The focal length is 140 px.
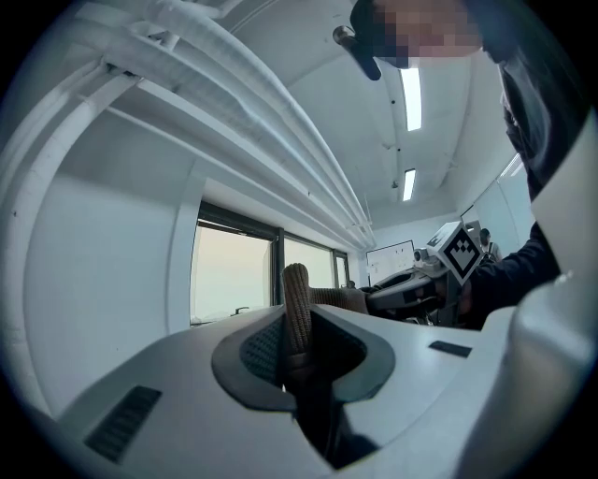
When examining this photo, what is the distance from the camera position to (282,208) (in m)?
1.229

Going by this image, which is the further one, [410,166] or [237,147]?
[410,166]

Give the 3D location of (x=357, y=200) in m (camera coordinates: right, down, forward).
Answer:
(0.654, -0.427, 1.486)

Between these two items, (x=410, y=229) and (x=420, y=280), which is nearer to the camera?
(x=420, y=280)

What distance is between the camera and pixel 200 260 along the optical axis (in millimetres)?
881

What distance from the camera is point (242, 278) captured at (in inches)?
45.13

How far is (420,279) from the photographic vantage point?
168 mm

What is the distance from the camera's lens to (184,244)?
53.5 cm

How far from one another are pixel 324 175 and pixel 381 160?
205.2 cm

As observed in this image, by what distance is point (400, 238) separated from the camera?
3.279 meters

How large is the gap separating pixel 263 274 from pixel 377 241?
3.398m

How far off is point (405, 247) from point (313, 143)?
2.497 m

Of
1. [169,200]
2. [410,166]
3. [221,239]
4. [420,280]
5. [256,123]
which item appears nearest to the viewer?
[420,280]

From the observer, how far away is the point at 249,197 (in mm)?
925

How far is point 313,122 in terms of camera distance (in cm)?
166.2

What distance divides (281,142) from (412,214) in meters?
4.001

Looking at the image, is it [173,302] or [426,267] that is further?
[173,302]

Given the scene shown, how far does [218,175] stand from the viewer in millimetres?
737

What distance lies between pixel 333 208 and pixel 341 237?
1.082 meters

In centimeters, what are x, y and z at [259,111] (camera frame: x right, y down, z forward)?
(-20.7, -66.3, 57.5)

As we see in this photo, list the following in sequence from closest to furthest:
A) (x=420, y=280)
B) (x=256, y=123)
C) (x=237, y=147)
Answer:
(x=420, y=280)
(x=256, y=123)
(x=237, y=147)

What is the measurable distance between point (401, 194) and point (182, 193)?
152.98 inches

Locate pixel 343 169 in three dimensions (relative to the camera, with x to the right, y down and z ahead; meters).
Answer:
(0.870, -1.353, 2.538)
